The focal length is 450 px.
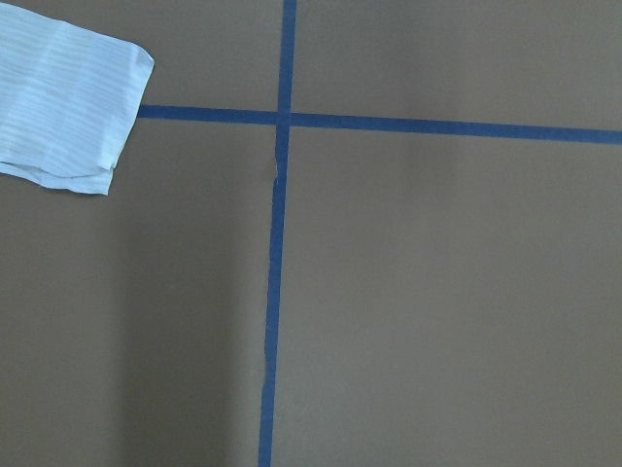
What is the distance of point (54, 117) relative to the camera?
339mm

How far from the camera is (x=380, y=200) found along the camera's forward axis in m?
0.346

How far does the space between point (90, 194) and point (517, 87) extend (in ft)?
1.100

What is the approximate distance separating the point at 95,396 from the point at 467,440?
0.293 m

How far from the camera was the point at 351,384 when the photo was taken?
1.154ft

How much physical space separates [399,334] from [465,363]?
0.057m

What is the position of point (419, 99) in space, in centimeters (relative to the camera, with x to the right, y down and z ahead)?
(8.2, -10.1, 34.3)

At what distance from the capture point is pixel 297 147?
0.343m

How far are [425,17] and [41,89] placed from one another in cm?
29.5

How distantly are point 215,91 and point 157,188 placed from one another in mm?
85

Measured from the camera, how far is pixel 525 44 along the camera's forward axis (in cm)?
34.3

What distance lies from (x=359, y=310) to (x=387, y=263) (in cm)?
4.3

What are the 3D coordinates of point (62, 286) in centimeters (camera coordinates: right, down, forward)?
(-19.2, 4.2, 34.5)

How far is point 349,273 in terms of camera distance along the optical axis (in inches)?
13.70

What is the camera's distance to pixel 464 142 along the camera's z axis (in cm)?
34.5

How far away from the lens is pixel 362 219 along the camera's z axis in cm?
34.6

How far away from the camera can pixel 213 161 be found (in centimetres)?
34.3

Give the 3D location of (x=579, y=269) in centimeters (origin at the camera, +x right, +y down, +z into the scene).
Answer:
(20.9, 2.9, 35.1)
